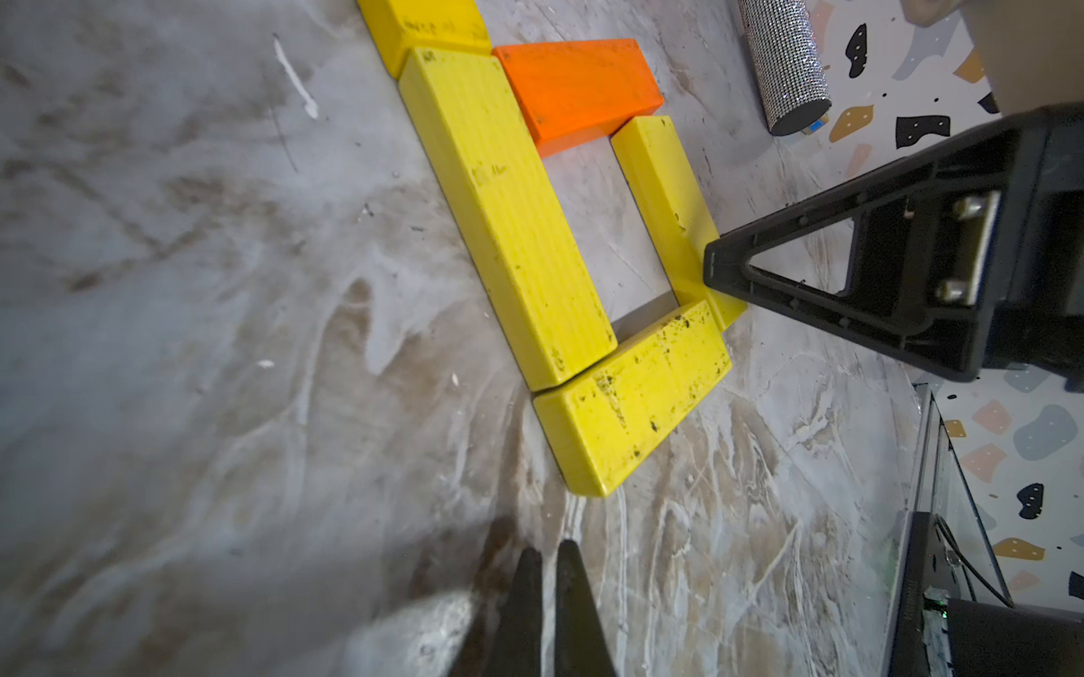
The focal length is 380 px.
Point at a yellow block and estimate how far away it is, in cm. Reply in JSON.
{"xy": [607, 417], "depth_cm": 10.5}
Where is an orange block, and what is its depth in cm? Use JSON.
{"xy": [581, 86], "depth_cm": 13.3}
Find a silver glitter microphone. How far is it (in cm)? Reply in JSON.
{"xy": [785, 55], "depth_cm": 27.6}
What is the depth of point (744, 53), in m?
0.306
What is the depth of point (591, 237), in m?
0.141
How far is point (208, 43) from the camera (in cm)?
8.0
